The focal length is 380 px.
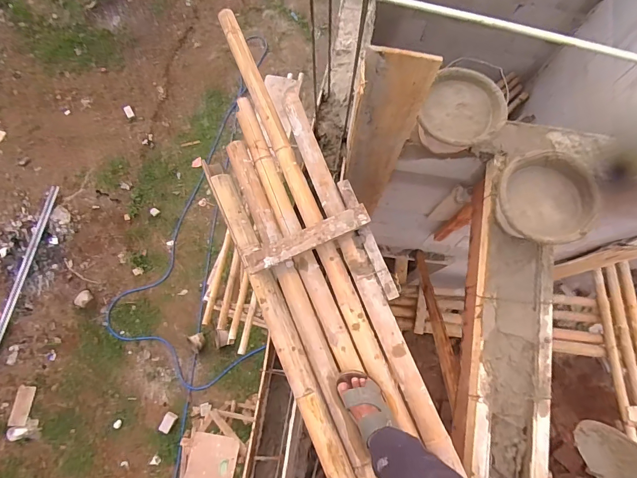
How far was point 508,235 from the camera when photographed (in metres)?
1.16

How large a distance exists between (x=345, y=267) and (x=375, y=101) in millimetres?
472

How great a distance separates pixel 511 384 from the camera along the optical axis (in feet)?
3.51

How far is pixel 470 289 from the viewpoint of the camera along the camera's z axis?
1.31m

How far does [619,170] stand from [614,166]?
0.02 meters

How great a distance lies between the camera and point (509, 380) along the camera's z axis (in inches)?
42.21

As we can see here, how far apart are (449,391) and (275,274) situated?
2.892 feet

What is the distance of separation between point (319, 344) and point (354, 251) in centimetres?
27.4

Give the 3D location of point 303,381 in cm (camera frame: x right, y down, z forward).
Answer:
(-4.1, 37.8, 101.8)

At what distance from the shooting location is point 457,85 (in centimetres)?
114.8

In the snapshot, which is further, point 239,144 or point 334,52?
point 334,52

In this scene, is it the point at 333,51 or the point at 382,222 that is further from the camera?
the point at 382,222

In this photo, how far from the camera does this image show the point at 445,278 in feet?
7.87

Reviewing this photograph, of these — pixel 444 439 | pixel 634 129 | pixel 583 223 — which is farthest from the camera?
pixel 634 129

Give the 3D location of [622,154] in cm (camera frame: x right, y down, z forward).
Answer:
(97.3, -27.0, 126.0)

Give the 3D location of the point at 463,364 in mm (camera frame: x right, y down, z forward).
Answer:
(476, 410, 1275)

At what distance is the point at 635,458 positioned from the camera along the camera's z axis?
574 mm

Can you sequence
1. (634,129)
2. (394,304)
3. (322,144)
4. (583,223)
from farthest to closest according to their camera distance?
(394,304)
(634,129)
(322,144)
(583,223)

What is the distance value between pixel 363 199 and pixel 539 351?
33.83 inches

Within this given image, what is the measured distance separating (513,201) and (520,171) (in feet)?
0.28

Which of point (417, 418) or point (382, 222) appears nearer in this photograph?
point (417, 418)

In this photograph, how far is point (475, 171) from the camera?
4.645 feet

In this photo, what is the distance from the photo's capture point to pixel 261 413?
1068 millimetres
